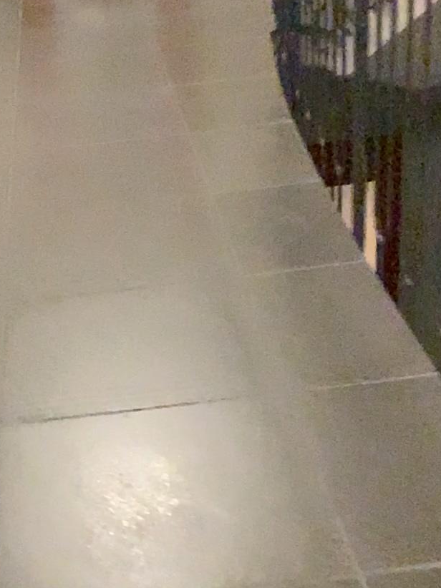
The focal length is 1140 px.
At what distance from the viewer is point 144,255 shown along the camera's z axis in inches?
136

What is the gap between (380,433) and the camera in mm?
2489

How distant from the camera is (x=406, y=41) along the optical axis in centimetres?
280

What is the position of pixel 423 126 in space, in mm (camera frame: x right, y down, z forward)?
(476, -392, 2787)

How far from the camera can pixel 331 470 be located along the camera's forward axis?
237 centimetres

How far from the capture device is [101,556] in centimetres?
216

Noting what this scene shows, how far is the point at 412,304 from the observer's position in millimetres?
2927

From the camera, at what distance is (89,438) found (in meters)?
2.53

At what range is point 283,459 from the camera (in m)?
2.42

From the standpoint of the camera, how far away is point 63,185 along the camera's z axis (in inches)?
160
